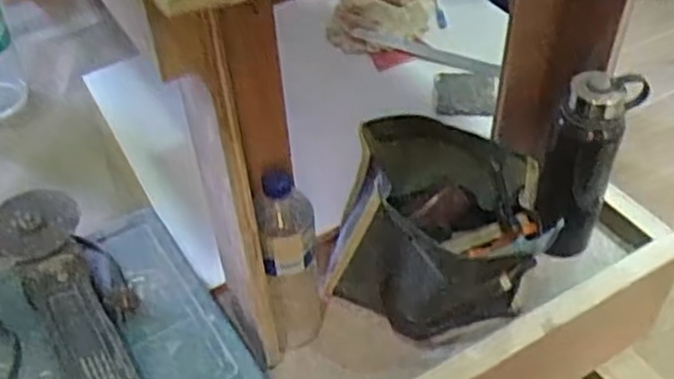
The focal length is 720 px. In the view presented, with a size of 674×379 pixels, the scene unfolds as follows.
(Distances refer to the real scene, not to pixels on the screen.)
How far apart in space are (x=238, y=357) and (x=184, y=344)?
0.07 meters

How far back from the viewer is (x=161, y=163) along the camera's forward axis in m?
1.15

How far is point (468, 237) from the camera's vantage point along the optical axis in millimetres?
898

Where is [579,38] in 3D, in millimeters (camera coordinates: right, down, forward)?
(341, -212, 1003)

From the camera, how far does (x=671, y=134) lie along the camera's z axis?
1.72m

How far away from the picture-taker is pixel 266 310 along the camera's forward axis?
0.85 meters

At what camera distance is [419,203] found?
91.7cm

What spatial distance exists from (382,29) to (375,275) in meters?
0.59

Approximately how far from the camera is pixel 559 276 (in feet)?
3.30

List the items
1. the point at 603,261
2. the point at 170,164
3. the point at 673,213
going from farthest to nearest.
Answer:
the point at 673,213 → the point at 170,164 → the point at 603,261

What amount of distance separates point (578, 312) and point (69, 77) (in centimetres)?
100.1

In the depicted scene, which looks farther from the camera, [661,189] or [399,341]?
[661,189]

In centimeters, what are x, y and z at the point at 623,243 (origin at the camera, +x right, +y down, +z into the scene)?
(41.3, 7.7, 103.3)

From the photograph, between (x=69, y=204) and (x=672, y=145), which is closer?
(x=69, y=204)

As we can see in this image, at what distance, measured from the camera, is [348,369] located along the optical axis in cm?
90.1

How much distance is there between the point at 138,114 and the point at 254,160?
0.53 m

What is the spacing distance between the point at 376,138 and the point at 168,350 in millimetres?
362

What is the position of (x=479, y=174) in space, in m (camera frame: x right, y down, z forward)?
(0.186, -0.019, 0.934)

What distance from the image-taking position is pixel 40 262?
2.602 feet

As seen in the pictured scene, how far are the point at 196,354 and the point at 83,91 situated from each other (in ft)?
2.31

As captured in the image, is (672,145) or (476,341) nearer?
(476,341)

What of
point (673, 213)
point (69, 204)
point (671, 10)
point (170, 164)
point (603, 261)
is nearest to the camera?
point (69, 204)

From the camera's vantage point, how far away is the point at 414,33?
1.31 m
